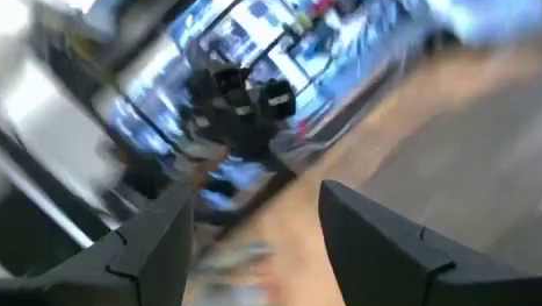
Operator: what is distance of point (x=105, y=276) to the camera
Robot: 5.6 centimeters.
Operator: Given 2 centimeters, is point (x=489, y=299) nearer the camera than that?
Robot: No.
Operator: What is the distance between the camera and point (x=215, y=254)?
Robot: 80.0 centimeters.
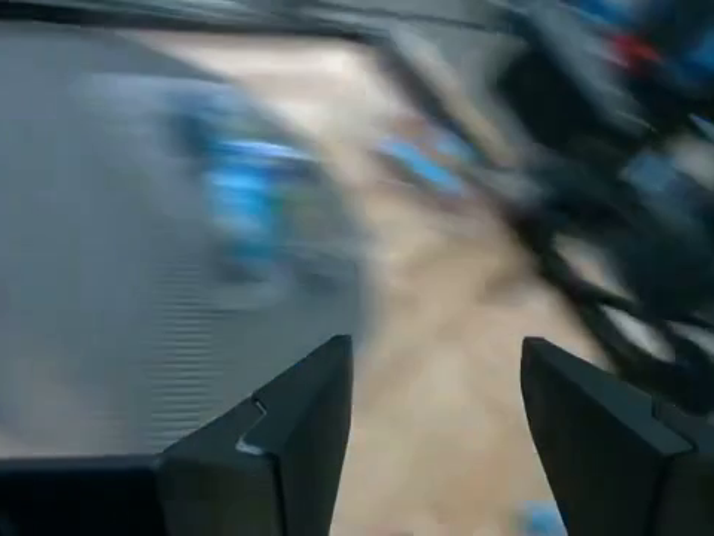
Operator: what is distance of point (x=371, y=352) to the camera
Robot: 42.4 centimeters.
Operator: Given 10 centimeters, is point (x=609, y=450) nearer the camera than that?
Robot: Yes.
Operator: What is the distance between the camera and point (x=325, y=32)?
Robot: 67.2 centimeters.
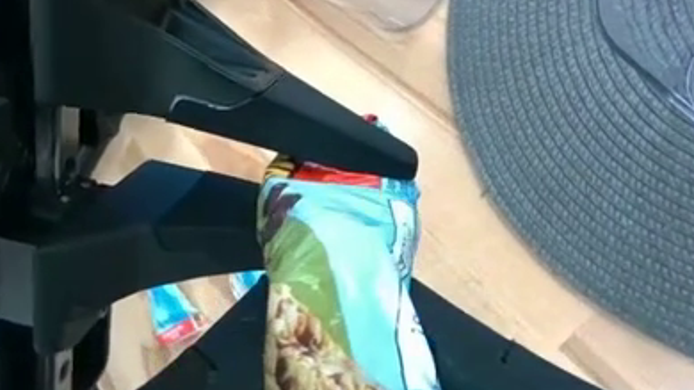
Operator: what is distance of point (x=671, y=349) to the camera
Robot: 27.2 centimeters.
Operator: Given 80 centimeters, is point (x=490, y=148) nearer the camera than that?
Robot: Yes.
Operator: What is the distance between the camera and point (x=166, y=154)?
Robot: 49.7 centimeters.
